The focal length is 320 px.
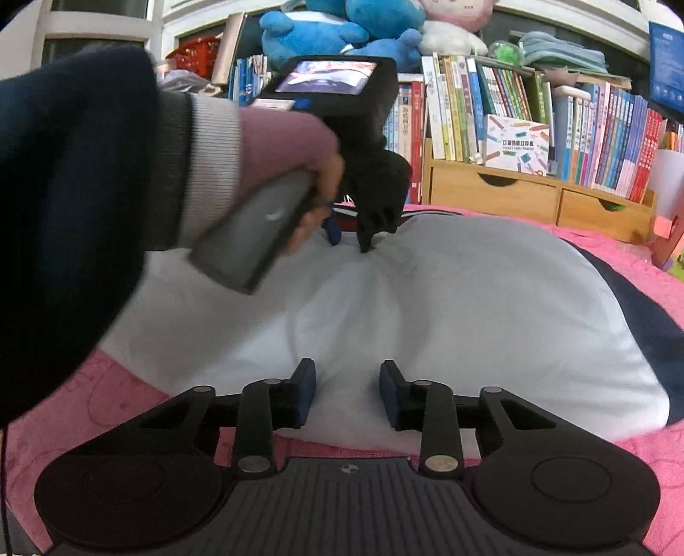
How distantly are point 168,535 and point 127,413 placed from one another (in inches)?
5.62

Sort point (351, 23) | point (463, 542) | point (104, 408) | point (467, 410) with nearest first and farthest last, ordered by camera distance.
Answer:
point (463, 542), point (467, 410), point (104, 408), point (351, 23)

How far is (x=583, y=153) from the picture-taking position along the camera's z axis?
0.419m

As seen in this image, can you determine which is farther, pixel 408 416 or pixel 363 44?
pixel 363 44

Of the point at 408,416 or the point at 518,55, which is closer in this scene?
the point at 408,416

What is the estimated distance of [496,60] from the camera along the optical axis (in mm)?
426

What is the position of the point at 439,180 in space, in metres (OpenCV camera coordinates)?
(0.145, -0.190, 0.489)

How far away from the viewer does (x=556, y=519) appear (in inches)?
1.40

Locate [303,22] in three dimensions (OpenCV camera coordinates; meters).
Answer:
(-0.082, -0.476, 0.403)

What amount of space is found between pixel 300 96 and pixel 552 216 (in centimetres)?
47.6

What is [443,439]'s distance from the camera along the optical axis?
2.57 inches

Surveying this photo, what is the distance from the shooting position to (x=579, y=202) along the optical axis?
1.435ft

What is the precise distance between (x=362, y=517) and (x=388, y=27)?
0.625 m

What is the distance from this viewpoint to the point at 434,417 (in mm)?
76

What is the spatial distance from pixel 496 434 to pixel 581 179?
587 mm

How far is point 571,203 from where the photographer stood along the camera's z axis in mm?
443

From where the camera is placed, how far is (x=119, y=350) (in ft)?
0.560
